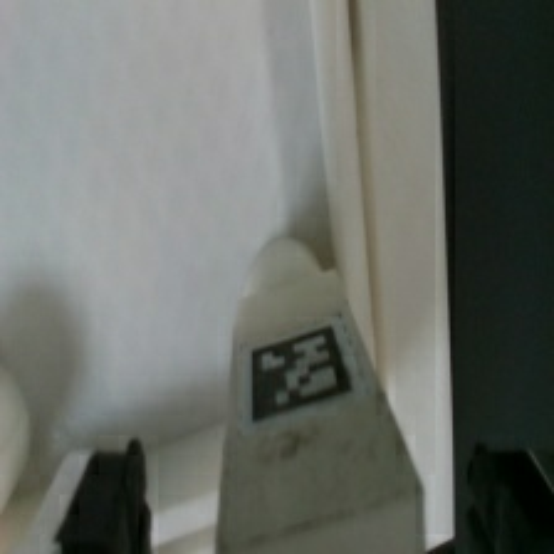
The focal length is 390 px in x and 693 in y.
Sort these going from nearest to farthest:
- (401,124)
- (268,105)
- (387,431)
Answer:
(387,431) < (401,124) < (268,105)

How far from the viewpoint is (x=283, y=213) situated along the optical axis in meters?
0.138

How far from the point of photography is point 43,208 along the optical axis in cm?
13.2

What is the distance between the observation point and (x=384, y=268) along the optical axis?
11.7cm

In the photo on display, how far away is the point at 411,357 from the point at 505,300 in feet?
0.182

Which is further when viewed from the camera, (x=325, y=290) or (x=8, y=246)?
(x=8, y=246)

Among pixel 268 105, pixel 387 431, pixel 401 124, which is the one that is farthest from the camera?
pixel 268 105

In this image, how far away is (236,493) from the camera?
66 mm

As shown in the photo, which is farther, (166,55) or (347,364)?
(166,55)

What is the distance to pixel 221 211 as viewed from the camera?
0.136 m

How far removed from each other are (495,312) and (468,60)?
5.6 cm

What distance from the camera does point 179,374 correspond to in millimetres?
143

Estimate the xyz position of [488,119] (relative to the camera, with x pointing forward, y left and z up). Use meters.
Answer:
(0.140, -0.074, 0.031)

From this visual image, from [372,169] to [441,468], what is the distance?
6.2 centimetres

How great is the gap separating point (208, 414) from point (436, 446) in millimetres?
79

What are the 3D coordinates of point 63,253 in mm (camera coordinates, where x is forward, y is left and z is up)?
(135, 75, 4)

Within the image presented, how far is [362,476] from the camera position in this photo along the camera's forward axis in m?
0.062

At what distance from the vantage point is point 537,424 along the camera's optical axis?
0.529ft

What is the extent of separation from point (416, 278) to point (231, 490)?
2.91 inches

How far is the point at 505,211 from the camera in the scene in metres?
0.146

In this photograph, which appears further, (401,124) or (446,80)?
(446,80)

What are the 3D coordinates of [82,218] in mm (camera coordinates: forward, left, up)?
(133, 67, 10)
